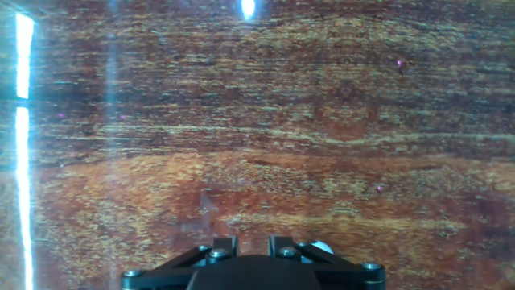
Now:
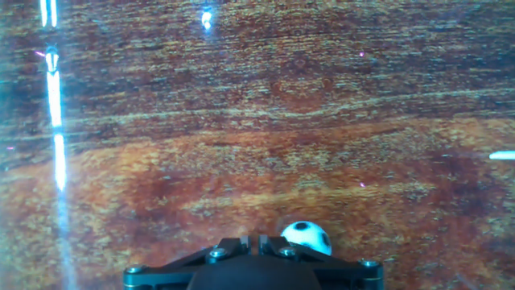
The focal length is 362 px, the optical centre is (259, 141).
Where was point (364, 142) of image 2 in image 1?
[401, 176]
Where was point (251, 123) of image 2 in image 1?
[292, 145]
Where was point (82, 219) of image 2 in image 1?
[127, 220]
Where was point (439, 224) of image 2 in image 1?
[465, 263]
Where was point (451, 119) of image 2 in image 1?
[488, 162]
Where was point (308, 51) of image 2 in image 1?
[355, 80]
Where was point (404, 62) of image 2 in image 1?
[449, 100]
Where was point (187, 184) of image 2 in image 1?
[226, 198]
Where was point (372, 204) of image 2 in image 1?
[402, 237]
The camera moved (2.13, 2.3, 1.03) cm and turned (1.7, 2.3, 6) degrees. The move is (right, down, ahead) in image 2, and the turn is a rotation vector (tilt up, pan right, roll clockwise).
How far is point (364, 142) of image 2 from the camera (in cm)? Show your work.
In image 1: (401, 176)
Lens distortion: small
Without the rotation = (401, 176) rotated by (-1.7, -2.3, -6) degrees = (388, 172)
Shift in y = 172 - 142 = 30 px
Pixels from centre = 172 - 141 = 31 px
Depth = (focal length * move down - pixels from centre * move ahead) / shift = (362 * 2.3 - 31 * 1.03) / 30 = (832.6 - 31.93) / 30 = 800.67 / 30 = 26.7 cm
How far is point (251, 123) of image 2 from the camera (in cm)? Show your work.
In image 1: (292, 145)
Lens distortion: small
Without the rotation = (292, 145) rotated by (-1.7, -2.3, -6) degrees = (278, 153)
Shift in y = 153 - 123 = 30 px
Pixels from centre = 153 - 141 = 12 px
Depth = (focal length * move down - pixels from centre * move ahead) / shift = (362 * 2.3 - 12 * 1.03) / 30 = (832.6 - 12.36) / 30 = 820.24 / 30 = 27.3 cm
